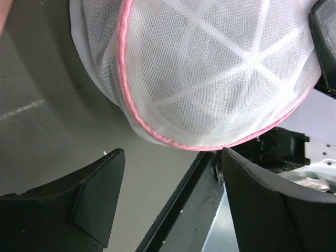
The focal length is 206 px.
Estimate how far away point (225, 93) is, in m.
0.14
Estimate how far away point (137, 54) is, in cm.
12.1
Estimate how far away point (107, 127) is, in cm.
19.0
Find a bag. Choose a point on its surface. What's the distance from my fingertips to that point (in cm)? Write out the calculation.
Where the fingertips would meet: at (172, 152), depth ≈ 14.9 cm
Bag: at (210, 68), depth ≈ 12.6 cm
Forward = object depth − fingertip depth = 12.6 − 14.9 = -2.3 cm
Right of the fingertips ≈ 2.3 cm
Down from the fingertips ≈ -5.5 cm
Straight-line distance = √(forward² + right² + down²) = √((-2.3)² + 2.3² + (-5.5)²) = 6.4 cm
